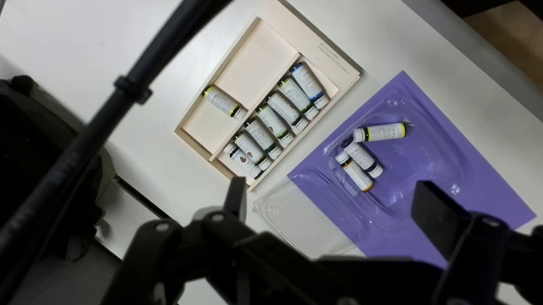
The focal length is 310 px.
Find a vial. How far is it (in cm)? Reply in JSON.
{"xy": [212, 94], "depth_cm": 52.8}
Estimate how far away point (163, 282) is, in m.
0.091
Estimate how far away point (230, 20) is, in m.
0.511
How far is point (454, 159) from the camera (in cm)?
50.9
